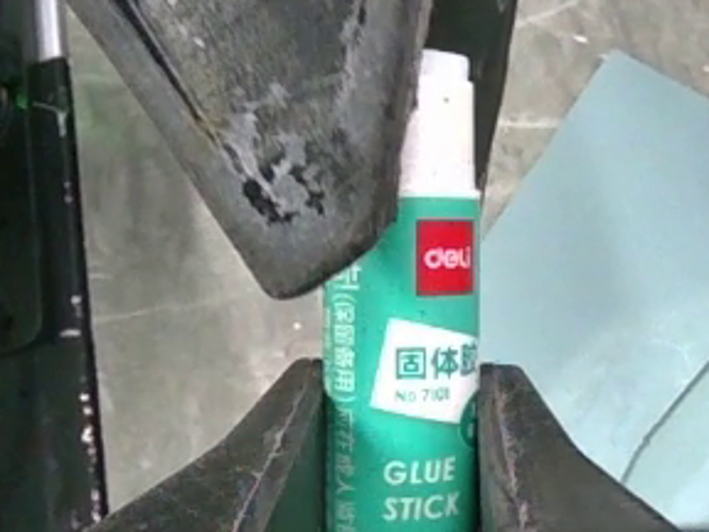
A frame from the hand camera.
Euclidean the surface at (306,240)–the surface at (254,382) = 29 centimeters
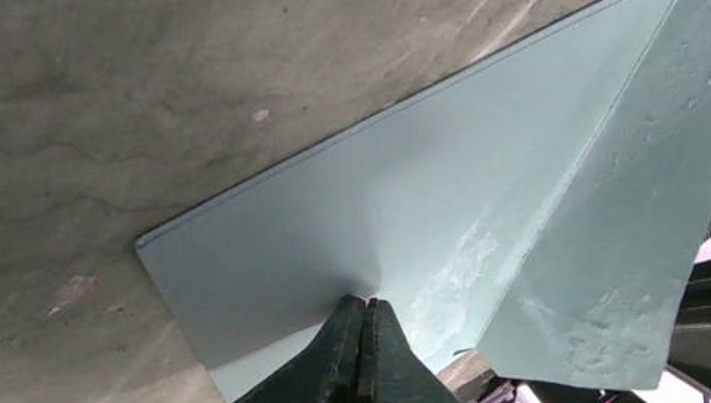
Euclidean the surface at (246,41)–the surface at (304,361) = 5 centimeters
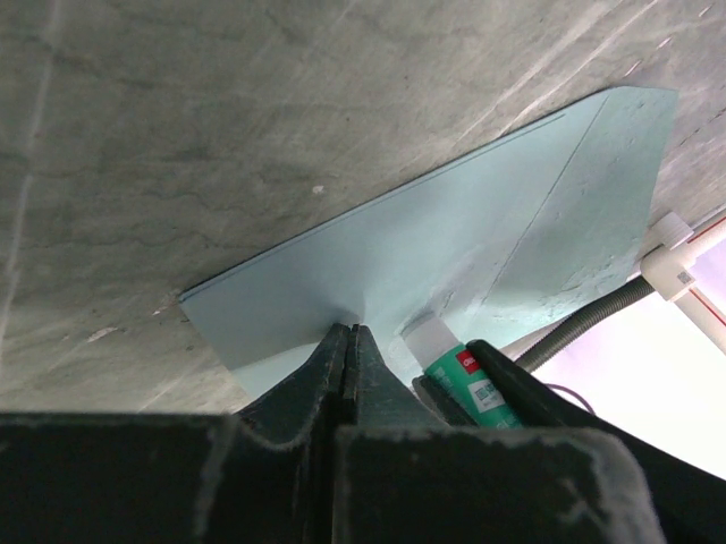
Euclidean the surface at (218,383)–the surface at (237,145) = 9 centimeters
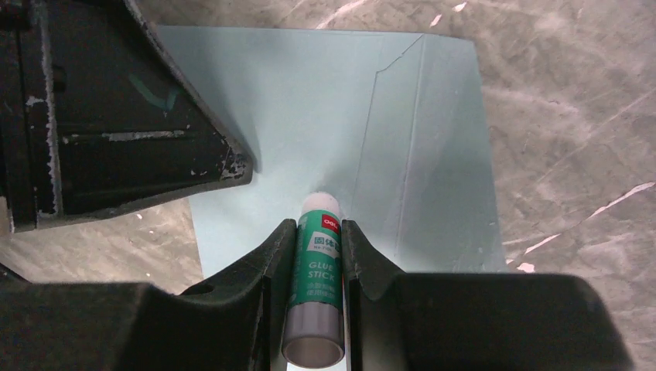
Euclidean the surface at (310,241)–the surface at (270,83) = 7 centimeters
